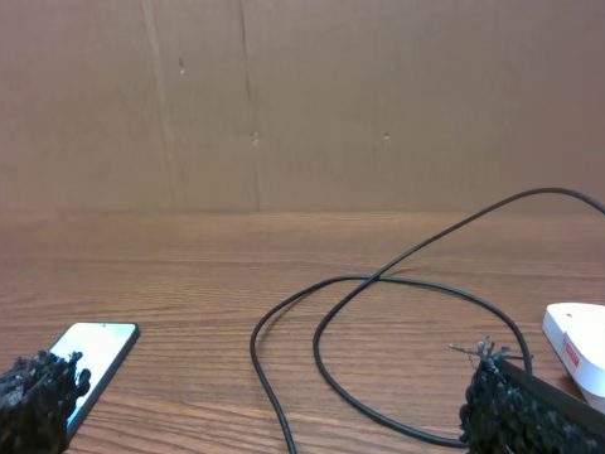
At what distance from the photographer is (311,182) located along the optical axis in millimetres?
629

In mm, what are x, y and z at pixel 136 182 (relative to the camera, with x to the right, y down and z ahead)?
(-281, -76, 675)

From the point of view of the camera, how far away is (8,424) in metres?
0.069

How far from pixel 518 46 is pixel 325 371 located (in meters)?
0.456

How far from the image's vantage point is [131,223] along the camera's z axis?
2.112 ft

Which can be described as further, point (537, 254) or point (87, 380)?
point (537, 254)

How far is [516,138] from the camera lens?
56.2 centimetres

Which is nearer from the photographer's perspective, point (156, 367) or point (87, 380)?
point (87, 380)

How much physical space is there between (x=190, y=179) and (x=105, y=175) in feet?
0.515

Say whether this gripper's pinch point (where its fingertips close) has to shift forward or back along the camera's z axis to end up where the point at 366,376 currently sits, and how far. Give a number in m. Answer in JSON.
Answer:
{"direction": "forward", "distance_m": 0.245}

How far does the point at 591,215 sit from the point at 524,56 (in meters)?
0.234

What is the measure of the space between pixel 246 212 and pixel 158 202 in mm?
159

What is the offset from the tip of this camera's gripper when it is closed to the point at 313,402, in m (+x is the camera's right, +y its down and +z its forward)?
(0.014, 0.102, 0.223)

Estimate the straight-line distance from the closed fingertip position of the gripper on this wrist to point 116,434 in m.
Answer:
0.271

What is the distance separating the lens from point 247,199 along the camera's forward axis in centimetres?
65.7

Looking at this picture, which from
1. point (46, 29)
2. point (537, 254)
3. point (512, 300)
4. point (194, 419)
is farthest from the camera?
point (46, 29)

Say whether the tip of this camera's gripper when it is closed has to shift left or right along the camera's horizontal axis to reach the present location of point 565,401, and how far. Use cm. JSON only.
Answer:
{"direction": "right", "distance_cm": 5.1}

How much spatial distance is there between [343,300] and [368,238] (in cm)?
14.5

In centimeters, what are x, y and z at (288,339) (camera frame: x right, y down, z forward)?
(-1.4, 10.5, 38.3)

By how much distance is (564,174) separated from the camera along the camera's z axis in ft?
1.881

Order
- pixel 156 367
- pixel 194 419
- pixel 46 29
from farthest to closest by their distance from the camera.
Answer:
pixel 46 29 > pixel 156 367 > pixel 194 419

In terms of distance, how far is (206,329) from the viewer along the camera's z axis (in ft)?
1.315

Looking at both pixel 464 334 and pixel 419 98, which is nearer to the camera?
pixel 464 334

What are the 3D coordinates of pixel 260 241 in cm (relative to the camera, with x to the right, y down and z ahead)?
(-5.9, 2.0, 56.3)

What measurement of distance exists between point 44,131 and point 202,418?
1.937 feet

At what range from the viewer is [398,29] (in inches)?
20.75

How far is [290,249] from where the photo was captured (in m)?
0.540
